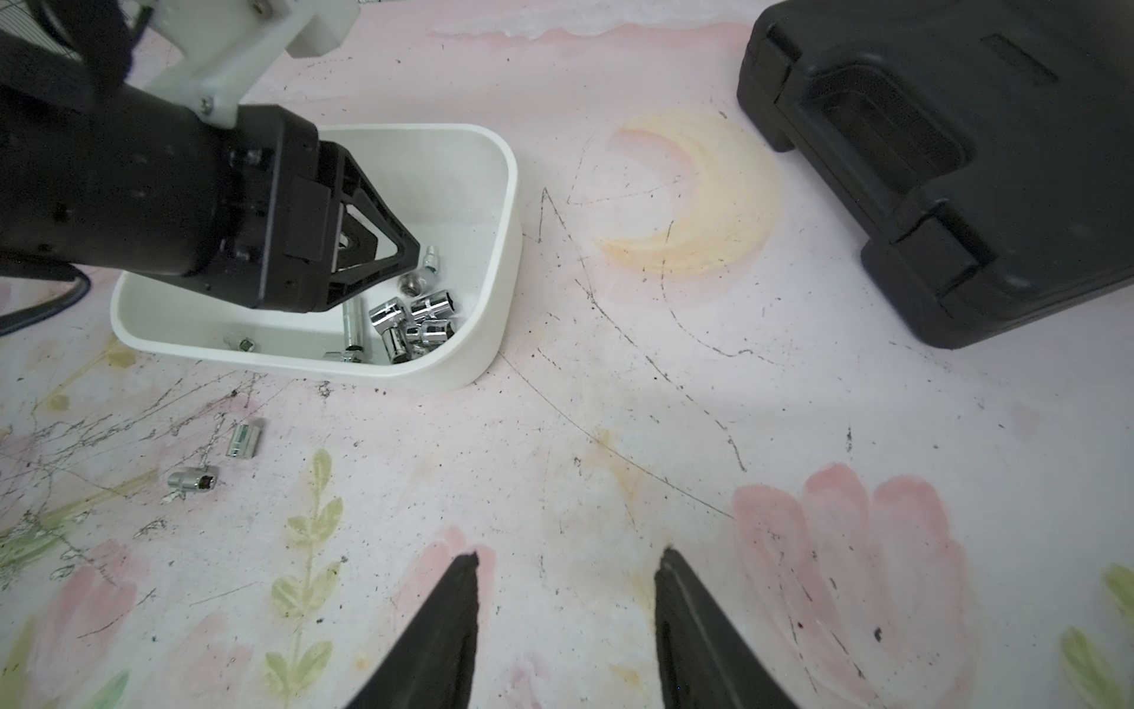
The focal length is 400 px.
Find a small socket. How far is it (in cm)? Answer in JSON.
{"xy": [186, 478], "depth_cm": 25.2}
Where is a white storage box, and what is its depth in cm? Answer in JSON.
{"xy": [439, 171], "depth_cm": 28.7}
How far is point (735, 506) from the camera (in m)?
0.21
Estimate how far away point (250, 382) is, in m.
0.29
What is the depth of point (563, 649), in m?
0.20
